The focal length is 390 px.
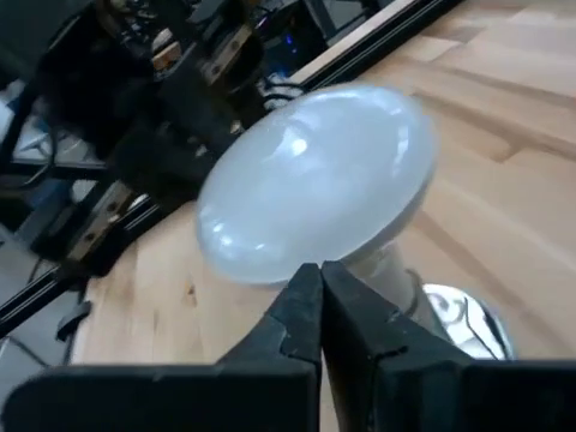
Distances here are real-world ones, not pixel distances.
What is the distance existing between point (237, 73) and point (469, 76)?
30.2 cm

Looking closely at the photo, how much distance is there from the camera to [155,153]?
19.4 cm

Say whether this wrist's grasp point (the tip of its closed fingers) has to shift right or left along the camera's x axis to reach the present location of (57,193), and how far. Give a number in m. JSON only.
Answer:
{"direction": "left", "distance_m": 0.124}

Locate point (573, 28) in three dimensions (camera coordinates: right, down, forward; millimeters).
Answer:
(289, -191, 394)

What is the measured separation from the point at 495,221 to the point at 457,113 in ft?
0.519

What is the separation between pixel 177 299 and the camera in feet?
1.431

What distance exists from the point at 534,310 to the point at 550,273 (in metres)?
0.028

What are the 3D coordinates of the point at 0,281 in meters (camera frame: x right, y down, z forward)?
(-2.134, 0.485, 2.879)

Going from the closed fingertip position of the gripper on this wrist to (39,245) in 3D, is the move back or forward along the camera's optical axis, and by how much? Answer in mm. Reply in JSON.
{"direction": "forward", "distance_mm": 78}

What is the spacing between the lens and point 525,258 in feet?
0.837

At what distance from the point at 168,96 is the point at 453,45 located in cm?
43.8

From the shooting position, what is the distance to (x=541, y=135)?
0.319 meters

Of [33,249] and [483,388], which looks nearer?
[483,388]

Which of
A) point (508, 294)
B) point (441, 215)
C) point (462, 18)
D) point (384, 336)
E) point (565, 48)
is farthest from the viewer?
point (462, 18)

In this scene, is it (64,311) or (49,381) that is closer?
(49,381)

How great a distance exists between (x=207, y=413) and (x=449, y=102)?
17.66 inches

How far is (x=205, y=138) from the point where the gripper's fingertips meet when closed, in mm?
118

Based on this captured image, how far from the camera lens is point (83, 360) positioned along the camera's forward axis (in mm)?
448

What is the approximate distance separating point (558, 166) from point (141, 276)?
47.1cm

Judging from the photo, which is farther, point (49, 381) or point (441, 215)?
point (441, 215)

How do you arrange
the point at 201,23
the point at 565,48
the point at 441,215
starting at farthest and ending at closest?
1. the point at 565,48
2. the point at 441,215
3. the point at 201,23

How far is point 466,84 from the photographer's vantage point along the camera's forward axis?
426 millimetres

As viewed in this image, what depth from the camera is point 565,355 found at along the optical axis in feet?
0.678

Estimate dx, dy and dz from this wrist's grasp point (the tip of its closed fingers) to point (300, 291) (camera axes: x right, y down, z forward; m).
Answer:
(-0.008, -0.002, -0.026)

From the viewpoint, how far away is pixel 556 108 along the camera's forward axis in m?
0.332

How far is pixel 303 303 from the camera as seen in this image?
0.254ft

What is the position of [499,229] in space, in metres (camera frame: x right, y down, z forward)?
(0.152, 0.010, 0.280)
